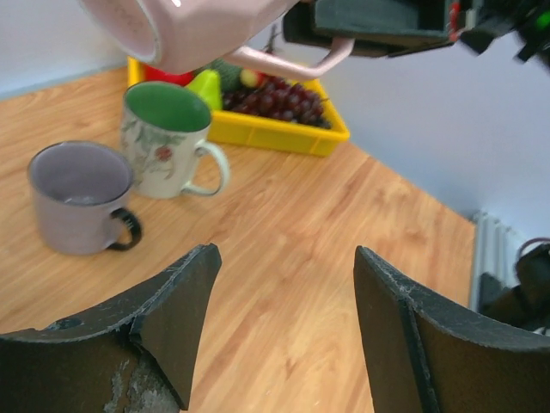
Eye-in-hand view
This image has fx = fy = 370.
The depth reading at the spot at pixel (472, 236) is 717 millimetres.
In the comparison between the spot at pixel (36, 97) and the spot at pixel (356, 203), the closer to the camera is the spot at pixel (36, 97).
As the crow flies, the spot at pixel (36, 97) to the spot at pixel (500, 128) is 795 millimetres.
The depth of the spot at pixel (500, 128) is 707 millimetres.
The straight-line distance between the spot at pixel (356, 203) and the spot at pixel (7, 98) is 546 millimetres.
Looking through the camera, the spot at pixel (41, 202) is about 335 millimetres away.
